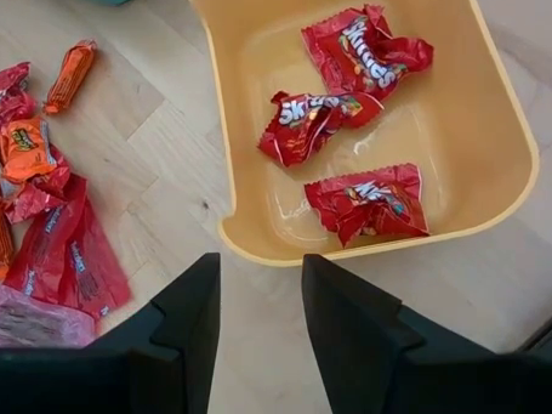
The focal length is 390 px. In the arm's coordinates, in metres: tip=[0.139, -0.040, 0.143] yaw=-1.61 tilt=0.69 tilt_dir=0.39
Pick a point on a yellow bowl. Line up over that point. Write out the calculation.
Yellow bowl: pixel (499, 122)
Where the gripper would land: (322, 285)
Error right in the picture ≈ 0.091 m
Error up in the picture ≈ 0.071 m
Picture right, in the arm's axes = (cos(yaw), sin(yaw)) = (cos(-1.61), sin(-1.61)) = (-0.039, -0.999)
Picture up, in the arm's axes = (-sin(yaw), cos(yaw)) = (0.999, -0.039)
Move = error right × picture right + error up × picture up = 0.091 × (-0.039, -0.999) + 0.071 × (0.999, -0.039) = (0.067, -0.094) m
Target = tip + move = (0.139, -0.040) + (0.067, -0.094) = (0.206, -0.134) m
Distance to move = √(0.067² + (-0.094)²) = 0.115 m
Lined up to begin with (within 0.02 m)? 0.115 ≥ 0.02, so no
